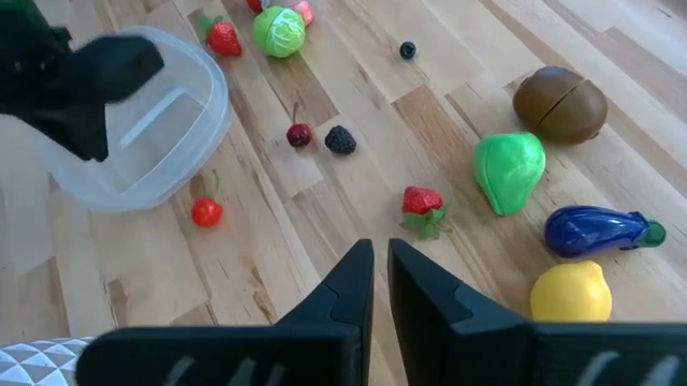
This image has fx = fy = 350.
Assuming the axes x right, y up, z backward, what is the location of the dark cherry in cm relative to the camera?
(-4.5, 5.3, -31.3)
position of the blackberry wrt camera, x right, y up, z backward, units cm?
(-0.7, 4.7, -30.2)
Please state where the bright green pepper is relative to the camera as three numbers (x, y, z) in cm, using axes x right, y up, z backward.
(11.3, 1.7, -24.4)
